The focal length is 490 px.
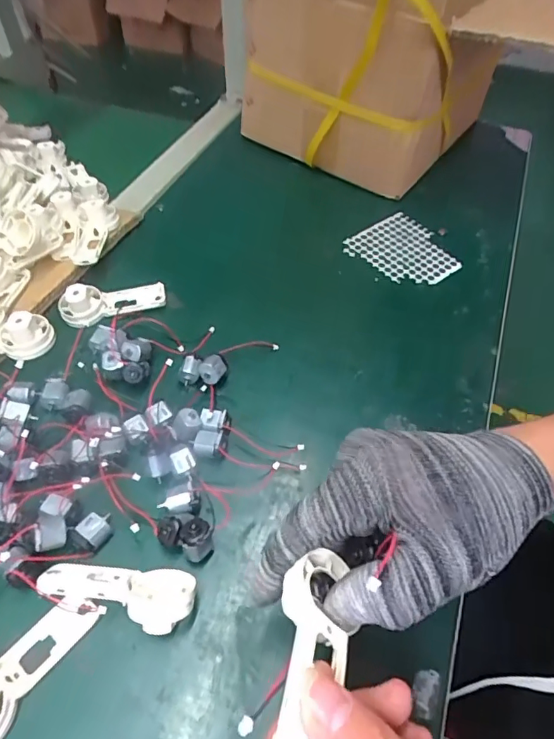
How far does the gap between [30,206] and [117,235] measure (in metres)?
0.084

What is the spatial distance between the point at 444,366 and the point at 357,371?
7.9 cm

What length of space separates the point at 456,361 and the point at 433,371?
0.082 feet

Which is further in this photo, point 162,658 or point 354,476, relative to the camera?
point 162,658

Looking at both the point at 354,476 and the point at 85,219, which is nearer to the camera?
the point at 354,476

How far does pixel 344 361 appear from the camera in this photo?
43.4 cm

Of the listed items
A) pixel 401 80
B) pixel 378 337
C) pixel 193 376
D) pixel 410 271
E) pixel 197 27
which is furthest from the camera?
pixel 197 27

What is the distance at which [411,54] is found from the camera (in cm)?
51.7

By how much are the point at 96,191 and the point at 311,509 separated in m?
0.473

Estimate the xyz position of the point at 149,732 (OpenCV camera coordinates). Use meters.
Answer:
(-0.070, 0.200, 0.271)

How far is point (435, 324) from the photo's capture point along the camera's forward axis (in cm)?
46.4

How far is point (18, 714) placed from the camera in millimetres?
270

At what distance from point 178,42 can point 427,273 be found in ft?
6.224

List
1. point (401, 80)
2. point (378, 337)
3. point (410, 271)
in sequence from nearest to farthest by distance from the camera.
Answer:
point (378, 337)
point (410, 271)
point (401, 80)

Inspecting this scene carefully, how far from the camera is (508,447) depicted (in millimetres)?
257

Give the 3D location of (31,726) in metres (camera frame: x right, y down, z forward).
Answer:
(-0.134, 0.195, 0.269)

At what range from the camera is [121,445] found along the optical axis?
357 millimetres

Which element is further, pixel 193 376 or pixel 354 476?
pixel 193 376

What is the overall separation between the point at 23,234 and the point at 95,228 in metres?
0.071

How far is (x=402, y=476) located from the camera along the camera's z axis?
22.4cm

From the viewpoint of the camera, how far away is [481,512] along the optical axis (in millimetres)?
224

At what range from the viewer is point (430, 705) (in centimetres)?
28.3

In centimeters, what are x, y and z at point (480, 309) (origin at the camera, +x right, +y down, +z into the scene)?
(19.7, -5.8, 47.6)
